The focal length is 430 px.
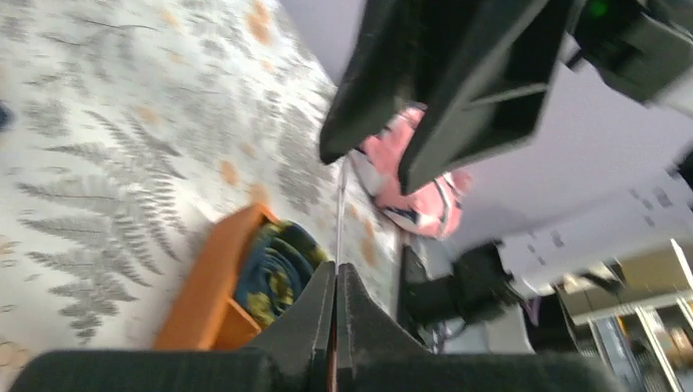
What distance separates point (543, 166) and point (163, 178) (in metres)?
0.661

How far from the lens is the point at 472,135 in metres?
0.170

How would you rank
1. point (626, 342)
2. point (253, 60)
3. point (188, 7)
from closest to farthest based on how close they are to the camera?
1. point (188, 7)
2. point (253, 60)
3. point (626, 342)

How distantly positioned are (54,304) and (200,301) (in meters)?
0.073

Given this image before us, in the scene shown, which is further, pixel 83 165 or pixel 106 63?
pixel 106 63

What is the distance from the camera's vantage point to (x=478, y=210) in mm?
834

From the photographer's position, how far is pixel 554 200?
2.625 feet

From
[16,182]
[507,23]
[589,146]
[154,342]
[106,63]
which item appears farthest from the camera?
[589,146]

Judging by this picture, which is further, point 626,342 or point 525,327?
point 626,342

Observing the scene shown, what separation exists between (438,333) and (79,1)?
1.802 ft

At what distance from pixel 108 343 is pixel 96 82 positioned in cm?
17.2

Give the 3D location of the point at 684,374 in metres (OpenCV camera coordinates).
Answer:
(2.576, 1.362, 3.213)

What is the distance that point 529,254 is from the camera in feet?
1.625

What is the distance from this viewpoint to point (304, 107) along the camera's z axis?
553 millimetres

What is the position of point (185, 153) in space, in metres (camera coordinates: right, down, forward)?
(-0.125, -0.033, 0.336)

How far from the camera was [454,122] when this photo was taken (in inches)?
5.94

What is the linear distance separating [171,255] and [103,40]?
162 mm

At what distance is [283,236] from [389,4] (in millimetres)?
171

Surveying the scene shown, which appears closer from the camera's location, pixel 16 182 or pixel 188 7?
pixel 16 182

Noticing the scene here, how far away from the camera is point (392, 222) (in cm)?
66.8

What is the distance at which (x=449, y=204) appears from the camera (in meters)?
0.684

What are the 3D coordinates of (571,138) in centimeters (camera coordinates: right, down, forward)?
(37.7, -9.5, 72.3)

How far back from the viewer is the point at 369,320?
9.0 centimetres
